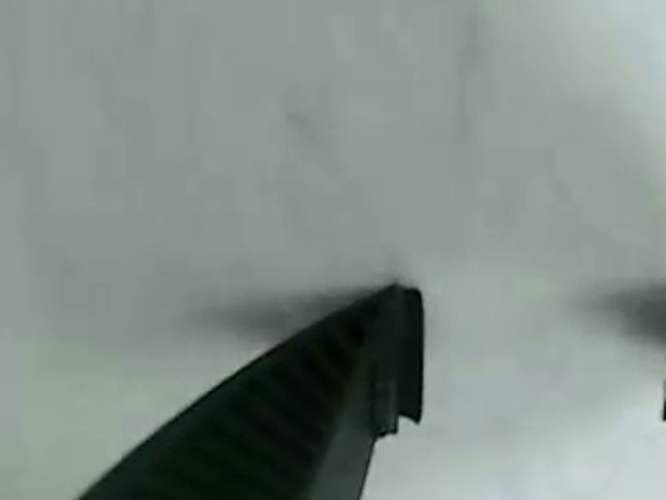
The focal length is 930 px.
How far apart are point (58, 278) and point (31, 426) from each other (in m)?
0.024

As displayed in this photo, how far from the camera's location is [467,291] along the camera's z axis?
13.4 centimetres

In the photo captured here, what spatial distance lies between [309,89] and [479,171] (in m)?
0.026

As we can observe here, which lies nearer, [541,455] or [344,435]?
[344,435]

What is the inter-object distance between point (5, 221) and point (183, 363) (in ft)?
0.104

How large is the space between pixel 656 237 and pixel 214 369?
2.63 inches

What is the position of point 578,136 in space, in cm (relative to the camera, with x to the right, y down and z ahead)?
(3.4, -1.5, 12.5)

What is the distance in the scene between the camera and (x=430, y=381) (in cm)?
14.0

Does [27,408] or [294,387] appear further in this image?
[27,408]

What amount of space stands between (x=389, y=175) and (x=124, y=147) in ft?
0.118

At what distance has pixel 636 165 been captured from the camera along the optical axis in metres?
0.126

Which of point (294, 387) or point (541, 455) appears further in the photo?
point (541, 455)

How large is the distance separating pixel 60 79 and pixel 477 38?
5.5 centimetres

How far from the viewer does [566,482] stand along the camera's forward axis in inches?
5.72

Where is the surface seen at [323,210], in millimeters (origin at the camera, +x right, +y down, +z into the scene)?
(-1, -5, 131)

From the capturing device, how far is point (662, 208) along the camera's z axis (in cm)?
12.8

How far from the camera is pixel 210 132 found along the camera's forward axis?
128 mm

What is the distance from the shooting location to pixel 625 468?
14.4 cm

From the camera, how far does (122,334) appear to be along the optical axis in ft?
0.458

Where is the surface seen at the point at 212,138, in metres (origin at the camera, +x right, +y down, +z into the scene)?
(-0.016, -0.015, 0.128)

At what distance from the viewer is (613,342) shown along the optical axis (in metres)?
0.136
